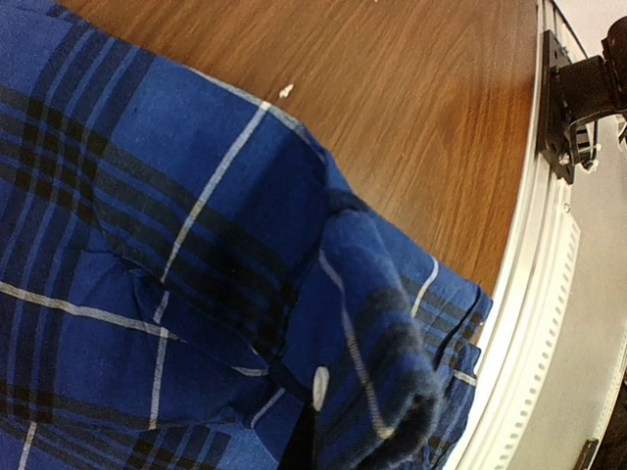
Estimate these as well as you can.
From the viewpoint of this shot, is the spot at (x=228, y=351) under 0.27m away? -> yes
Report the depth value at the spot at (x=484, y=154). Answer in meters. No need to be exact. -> Around 0.20m.
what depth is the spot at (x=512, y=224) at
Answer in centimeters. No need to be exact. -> That's 22cm.
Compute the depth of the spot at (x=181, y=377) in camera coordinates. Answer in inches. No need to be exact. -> Depth: 4in.
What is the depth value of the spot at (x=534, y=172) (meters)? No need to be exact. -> Roughly 0.23m.
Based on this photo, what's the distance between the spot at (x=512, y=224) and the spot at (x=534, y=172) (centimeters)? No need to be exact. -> Straight line: 6cm.
